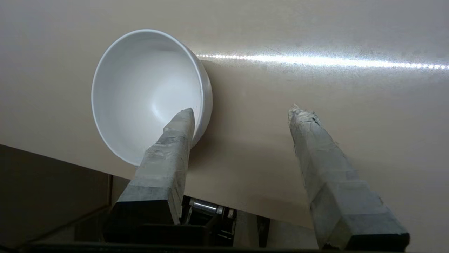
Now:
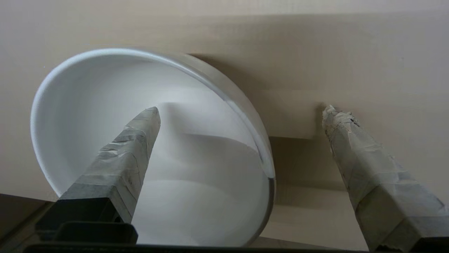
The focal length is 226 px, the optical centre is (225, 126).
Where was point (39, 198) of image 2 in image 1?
[64, 161]
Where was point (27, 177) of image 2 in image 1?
[64, 141]
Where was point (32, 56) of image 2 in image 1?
[101, 58]
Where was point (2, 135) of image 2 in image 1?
[63, 107]
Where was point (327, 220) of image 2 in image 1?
[262, 185]
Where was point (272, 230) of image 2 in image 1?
[223, 195]
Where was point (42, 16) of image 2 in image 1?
[114, 37]
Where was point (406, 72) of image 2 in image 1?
[299, 74]
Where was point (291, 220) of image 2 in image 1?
[236, 185]
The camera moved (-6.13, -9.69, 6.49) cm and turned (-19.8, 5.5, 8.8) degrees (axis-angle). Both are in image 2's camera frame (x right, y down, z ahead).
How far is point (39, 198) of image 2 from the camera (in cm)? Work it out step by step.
Same point in image 1: (64, 161)
Lens distortion: small
Without the rotation = (64, 161) rotated by (19.8, -5.5, -8.8) degrees = (33, 110)
Parallax in y = 110 - 198 = -88 px
Pixels from centre = 110 - 126 = -16 px
Depth = (focal length * move down - pixels from centre * move ahead) / parallax = (226 * (-9.69) - (-16) * 6.49) / (-88) = (-2189.94 - (-103.84)) / (-88) = -2086.1 / (-88) = 23.7 cm
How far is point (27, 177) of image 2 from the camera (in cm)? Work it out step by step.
Same point in image 1: (64, 141)
Lens distortion: small
Without the rotation = (64, 141) rotated by (19.8, -5.5, -8.8) degrees = (24, 89)
Parallax in y = 89 - 177 = -88 px
Pixels from centre = 89 - 126 = -37 px
Depth = (focal length * move down - pixels from centre * move ahead) / parallax = (226 * (-9.69) - (-37) * 6.49) / (-88) = (-2189.94 - (-240.13)) / (-88) = -1949.81 / (-88) = 22.2 cm
